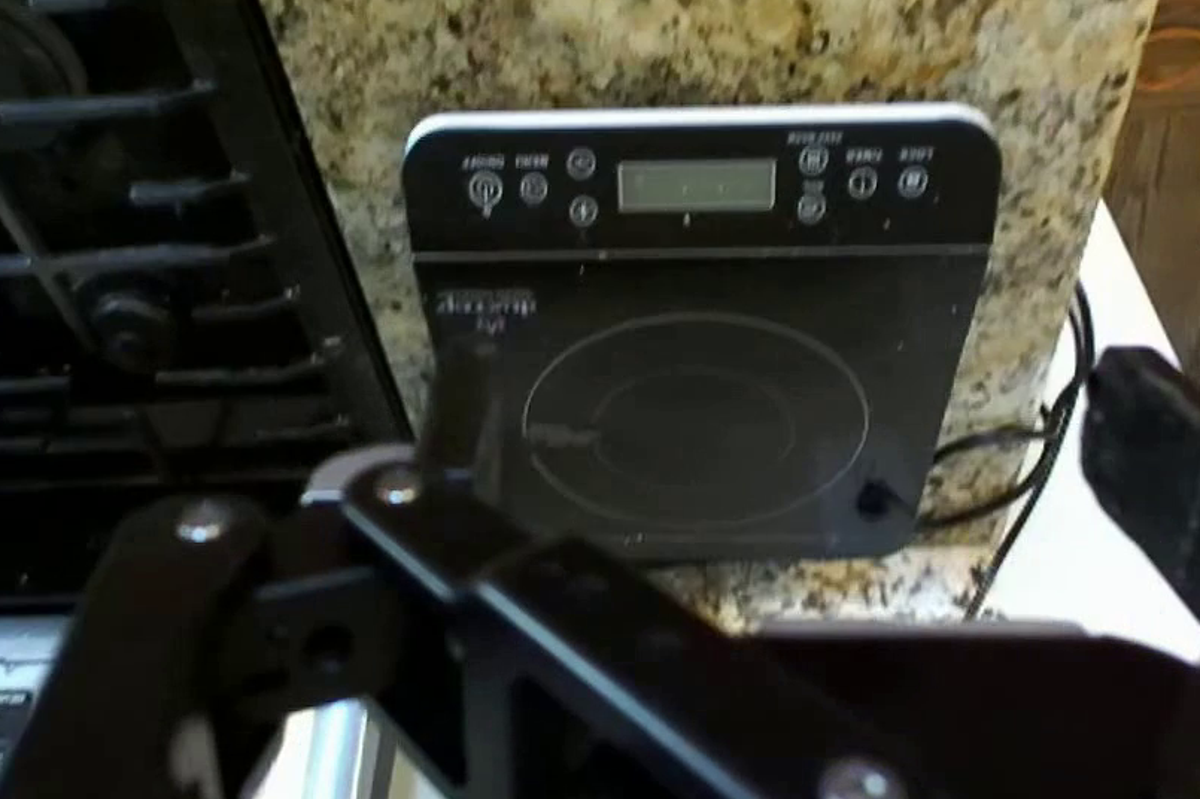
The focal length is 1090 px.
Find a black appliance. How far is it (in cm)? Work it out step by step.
Pixel: (710, 264)
Edge pixels: (435, 338), (967, 328)
Size in pixels = √((967 − 435)² + (338 − 328)²) = 532 px
True size ≈ 28.4 cm
Depth = focal length × true size / size in pixels = 1090 × 28.4 / 532 = 58.2 cm
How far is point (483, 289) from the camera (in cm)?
56.7
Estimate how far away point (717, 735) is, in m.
0.07
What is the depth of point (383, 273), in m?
0.64
